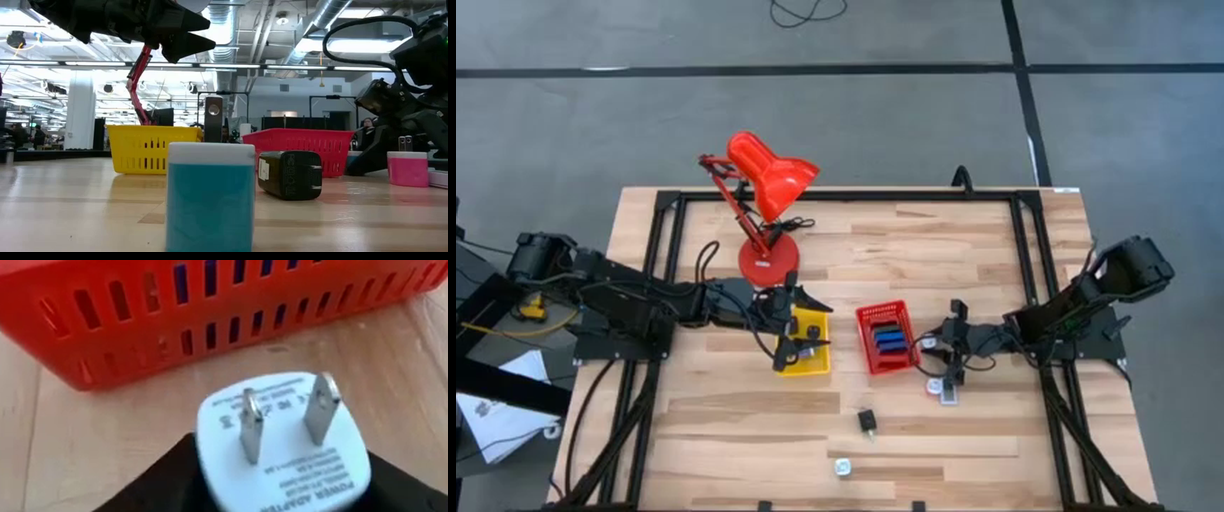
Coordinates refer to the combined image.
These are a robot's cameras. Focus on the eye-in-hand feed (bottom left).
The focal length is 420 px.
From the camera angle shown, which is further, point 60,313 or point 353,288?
point 353,288

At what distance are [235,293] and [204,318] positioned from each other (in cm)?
1.2

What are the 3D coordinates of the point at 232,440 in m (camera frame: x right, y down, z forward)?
(0.002, 0.010, 0.075)

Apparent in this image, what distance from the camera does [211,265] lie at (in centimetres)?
10.6

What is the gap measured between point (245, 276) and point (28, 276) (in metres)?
0.053

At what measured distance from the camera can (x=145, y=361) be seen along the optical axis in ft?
0.427

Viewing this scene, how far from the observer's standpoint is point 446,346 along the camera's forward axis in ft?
0.464

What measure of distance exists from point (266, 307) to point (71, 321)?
5.7 cm

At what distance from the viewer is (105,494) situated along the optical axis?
116 millimetres

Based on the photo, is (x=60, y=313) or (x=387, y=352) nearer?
(x=60, y=313)

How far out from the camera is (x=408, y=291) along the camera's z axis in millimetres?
149

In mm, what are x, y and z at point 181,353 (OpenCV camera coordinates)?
(-13, -10, 134)

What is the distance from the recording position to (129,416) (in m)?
0.130

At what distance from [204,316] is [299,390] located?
0.049 metres

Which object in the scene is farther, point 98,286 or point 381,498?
point 98,286

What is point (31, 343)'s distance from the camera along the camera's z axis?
10.4cm

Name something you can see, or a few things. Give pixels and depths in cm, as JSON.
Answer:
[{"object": "white plug adapter", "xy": [282, 464], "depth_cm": 7.1}]

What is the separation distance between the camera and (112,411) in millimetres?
131
